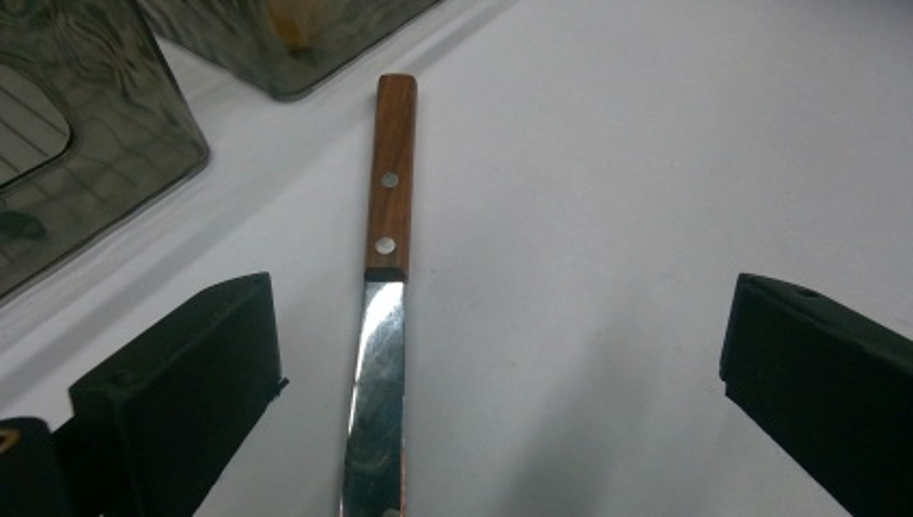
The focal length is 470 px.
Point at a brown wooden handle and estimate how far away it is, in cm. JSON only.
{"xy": [397, 91], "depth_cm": 18.7}
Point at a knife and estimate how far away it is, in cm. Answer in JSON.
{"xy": [375, 457], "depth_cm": 11.6}
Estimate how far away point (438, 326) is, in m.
0.140
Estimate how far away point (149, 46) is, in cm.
13.9
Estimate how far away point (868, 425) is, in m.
0.060
